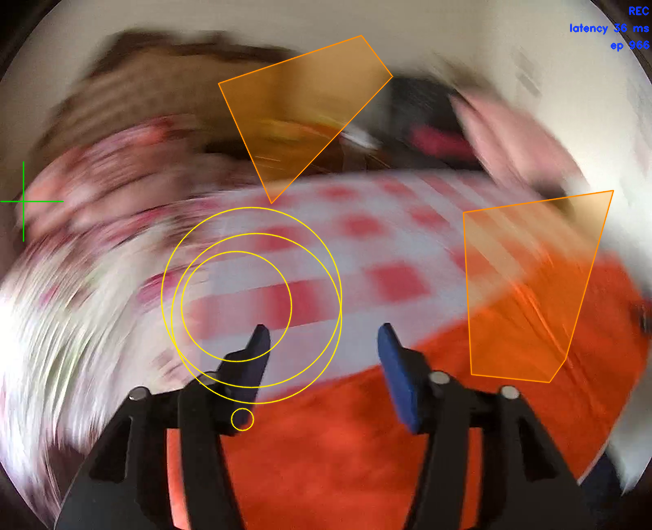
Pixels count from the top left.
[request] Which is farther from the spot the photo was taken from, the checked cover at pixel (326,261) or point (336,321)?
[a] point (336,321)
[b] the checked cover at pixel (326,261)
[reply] b
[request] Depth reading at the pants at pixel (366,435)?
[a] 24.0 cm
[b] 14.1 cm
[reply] b
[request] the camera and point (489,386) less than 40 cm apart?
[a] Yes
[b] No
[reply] a
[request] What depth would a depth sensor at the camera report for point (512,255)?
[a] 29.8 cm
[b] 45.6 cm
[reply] a
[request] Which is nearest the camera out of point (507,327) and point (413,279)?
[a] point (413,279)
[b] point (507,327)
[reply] b
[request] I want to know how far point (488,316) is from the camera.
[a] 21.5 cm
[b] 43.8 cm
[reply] a
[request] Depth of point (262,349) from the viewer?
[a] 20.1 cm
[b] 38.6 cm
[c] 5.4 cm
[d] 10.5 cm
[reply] d
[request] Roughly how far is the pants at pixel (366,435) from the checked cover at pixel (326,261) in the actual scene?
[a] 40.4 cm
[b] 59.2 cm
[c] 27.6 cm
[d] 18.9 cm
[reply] d
